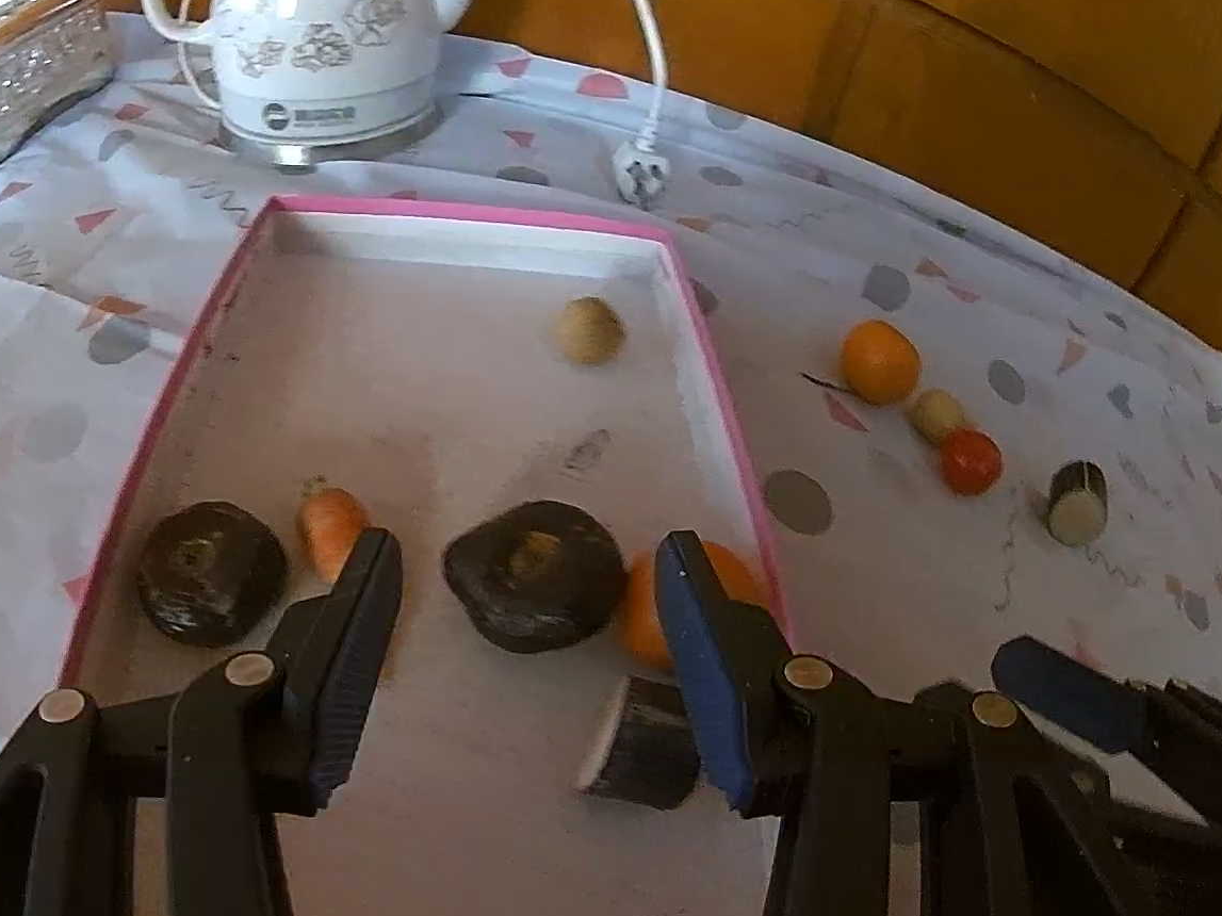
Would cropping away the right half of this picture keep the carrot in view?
Yes

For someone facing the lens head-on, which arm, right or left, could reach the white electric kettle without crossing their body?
Right

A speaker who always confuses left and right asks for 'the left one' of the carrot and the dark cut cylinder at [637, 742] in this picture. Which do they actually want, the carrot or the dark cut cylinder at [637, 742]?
The dark cut cylinder

